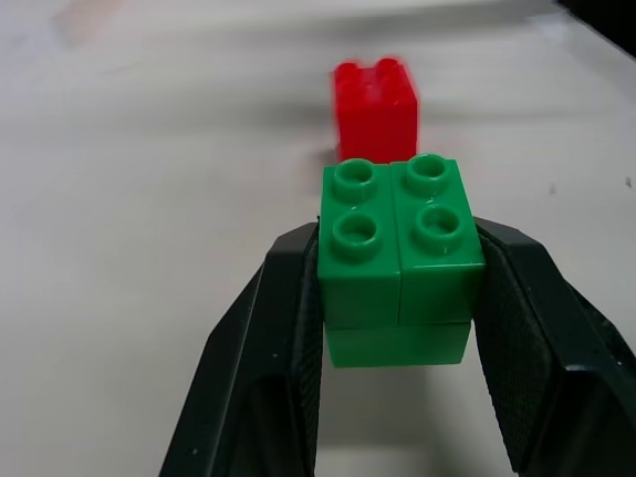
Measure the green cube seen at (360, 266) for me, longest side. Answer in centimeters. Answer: Roughly 3.6cm
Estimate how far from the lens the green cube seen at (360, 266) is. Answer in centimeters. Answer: Roughly 8.0cm
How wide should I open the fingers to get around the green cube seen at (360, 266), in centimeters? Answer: Roughly 1.5cm
